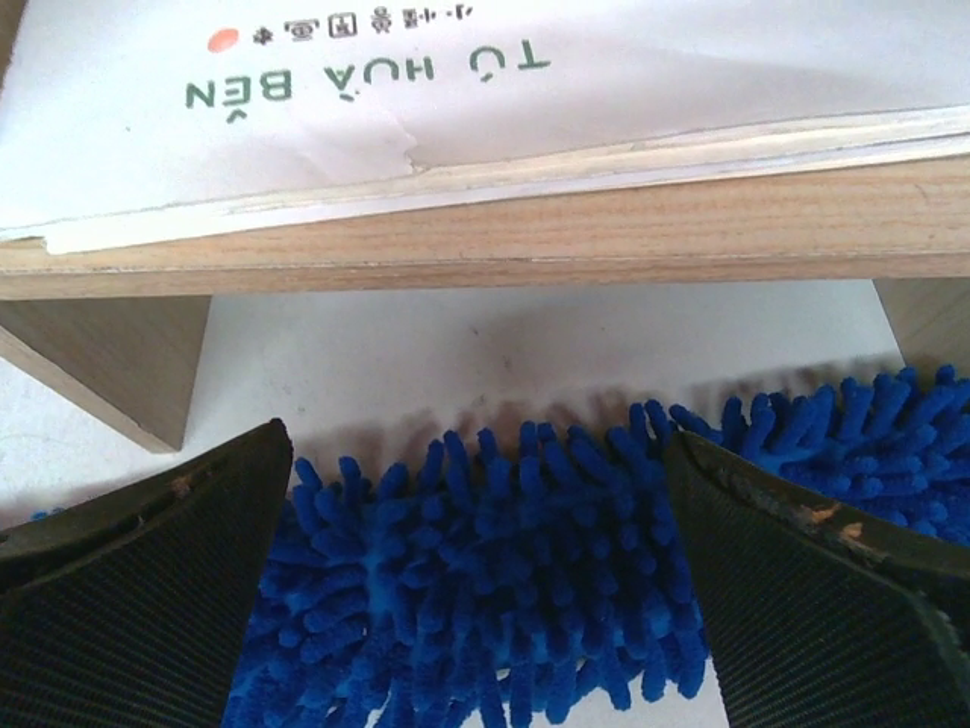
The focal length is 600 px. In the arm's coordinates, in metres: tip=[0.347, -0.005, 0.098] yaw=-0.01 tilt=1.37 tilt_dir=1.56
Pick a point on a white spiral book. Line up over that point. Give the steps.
White spiral book: pixel (170, 120)
Spot straight below the gripper: (477, 501)
Gap right in the picture ≈ -0.071 m
Gap up in the picture ≈ 0.058 m
Picture right, in the arm's axes = (cos(yaw), sin(yaw)) = (cos(-0.01), sin(-0.01)) = (1.000, -0.010)
Picture up, in the arm's axes = (-sin(yaw), cos(yaw)) = (0.010, 1.000)
Move = gap right · picture right + gap up · picture up = -0.071 · (1.000, -0.010) + 0.058 · (0.010, 1.000) = (-0.070, 0.059) m
New position = tip + move = (0.347, -0.005) + (-0.070, 0.059) = (0.277, 0.054) m
Distance to move = √((-0.070)² + 0.059²) = 0.092 m
Already lined up (within 0.02 m)? 0.092 ≥ 0.02, so no
